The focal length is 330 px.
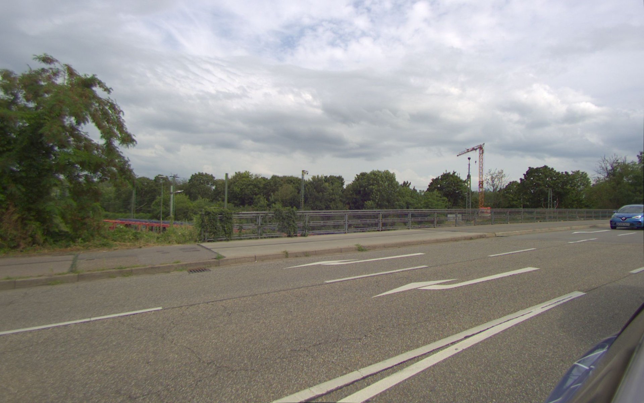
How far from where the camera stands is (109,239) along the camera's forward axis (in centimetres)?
1087

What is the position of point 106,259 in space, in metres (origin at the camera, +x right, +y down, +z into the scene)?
(-5.42, 1.53, 8.54)

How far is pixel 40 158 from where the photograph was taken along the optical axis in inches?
390

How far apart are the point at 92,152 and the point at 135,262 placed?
20.1 ft

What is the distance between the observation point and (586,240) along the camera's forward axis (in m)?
13.2

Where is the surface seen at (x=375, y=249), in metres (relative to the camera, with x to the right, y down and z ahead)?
(1.98, 1.70, 11.39)

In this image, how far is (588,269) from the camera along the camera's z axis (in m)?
7.39

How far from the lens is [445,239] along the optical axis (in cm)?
1388

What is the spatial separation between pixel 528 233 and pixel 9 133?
2124cm

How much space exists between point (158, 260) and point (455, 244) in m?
9.98

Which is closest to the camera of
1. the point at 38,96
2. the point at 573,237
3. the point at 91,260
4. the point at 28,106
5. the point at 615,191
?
the point at 91,260

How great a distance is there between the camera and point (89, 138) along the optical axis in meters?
12.0

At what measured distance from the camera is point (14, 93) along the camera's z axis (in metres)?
9.72

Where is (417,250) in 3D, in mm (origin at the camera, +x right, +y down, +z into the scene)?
(3240, 1664, 10851)

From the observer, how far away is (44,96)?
8.44 metres

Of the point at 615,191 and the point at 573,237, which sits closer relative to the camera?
the point at 573,237

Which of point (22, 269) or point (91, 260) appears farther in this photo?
point (91, 260)

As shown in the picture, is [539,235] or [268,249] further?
[539,235]

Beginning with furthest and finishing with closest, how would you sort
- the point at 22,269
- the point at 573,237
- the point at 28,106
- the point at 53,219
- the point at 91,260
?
the point at 573,237 → the point at 53,219 → the point at 28,106 → the point at 91,260 → the point at 22,269

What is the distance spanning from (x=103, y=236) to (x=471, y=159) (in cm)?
3815

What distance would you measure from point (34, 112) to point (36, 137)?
33.3 inches

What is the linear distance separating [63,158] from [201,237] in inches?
181

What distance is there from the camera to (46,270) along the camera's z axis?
721cm
